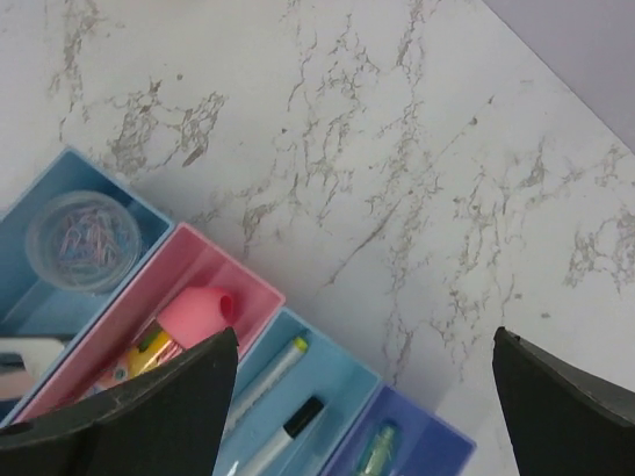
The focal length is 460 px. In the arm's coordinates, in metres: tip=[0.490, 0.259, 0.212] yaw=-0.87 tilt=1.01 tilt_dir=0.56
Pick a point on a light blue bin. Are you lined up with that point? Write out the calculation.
Light blue bin: at (35, 308)
Spot straight below the gripper: (312, 342)
Gap right in the image ≈ -0.184 m
Gap up in the image ≈ 0.025 m
Image right, in the arm's axes = (cos(yaw), sin(yaw)) = (cos(-0.87), sin(-0.87)) = (0.645, -0.764)
Image up, in the arm's axes = (-sin(yaw), cos(yaw)) = (0.764, 0.645)
Move = gap right × image right + gap up × image up = -0.184 × (0.645, -0.764) + 0.025 × (0.764, 0.645) = (-0.100, 0.157) m
New position = tip + move = (0.490, 0.259) + (-0.100, 0.157) = (0.390, 0.416) m
Distance to move = √((-0.100)² + 0.157²) = 0.186 m
Lined up (within 0.02 m)? 0.186 ≥ 0.02, so no
